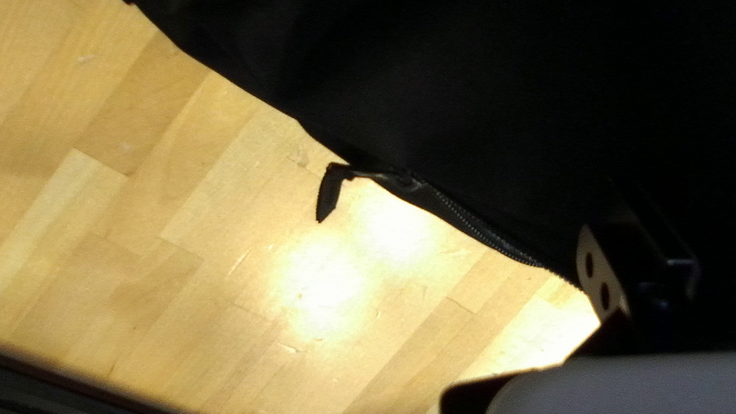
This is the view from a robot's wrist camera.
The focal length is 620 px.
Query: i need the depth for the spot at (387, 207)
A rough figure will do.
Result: The camera is 35cm from the spot at (387, 207).
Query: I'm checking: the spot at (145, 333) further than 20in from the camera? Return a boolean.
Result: false
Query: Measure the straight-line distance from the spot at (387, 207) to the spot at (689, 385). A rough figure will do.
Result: Straight line: 28cm.
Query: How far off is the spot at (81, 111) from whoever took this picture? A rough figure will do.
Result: The camera is 29cm from the spot at (81, 111).
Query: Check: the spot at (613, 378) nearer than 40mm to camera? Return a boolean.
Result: false
